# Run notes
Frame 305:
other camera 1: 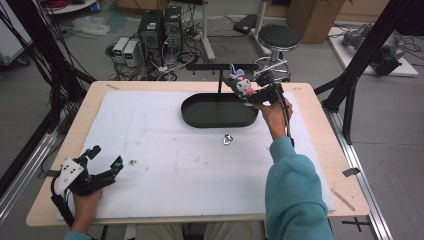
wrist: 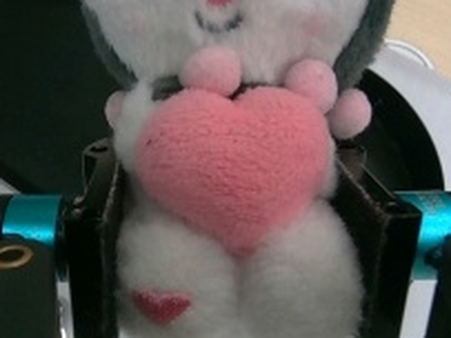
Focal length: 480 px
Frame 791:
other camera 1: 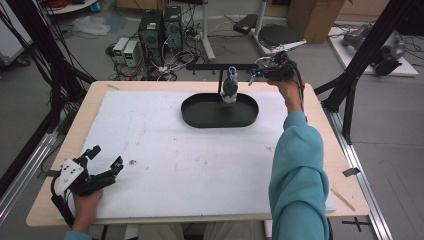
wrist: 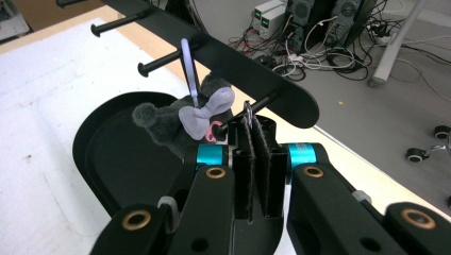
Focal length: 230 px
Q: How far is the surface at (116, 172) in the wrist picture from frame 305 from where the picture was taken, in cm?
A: Roughly 8.6 cm.
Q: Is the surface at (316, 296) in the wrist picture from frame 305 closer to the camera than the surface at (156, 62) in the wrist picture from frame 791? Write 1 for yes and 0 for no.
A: 1
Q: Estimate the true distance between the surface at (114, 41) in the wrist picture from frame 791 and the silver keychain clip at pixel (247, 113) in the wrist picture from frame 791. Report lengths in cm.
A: Roughly 48.2 cm.
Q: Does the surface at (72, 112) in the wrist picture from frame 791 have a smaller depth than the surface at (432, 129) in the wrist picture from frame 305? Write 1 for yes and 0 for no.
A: 0
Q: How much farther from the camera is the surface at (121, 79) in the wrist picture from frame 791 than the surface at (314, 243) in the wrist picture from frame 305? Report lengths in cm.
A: 33.2 cm.
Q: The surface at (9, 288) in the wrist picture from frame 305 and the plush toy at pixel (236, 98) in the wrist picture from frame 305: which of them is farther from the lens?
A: The plush toy at pixel (236, 98) in the wrist picture from frame 305.
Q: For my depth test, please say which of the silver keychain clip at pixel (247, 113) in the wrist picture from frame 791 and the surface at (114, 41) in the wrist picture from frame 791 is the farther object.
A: The surface at (114, 41) in the wrist picture from frame 791.
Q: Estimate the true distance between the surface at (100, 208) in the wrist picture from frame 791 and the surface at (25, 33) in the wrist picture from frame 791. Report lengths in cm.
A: Roughly 196.6 cm.
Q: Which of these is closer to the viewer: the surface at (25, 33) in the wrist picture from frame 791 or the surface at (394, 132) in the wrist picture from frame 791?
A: The surface at (394, 132) in the wrist picture from frame 791.
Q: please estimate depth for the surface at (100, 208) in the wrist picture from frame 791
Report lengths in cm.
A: Roughly 27.4 cm.
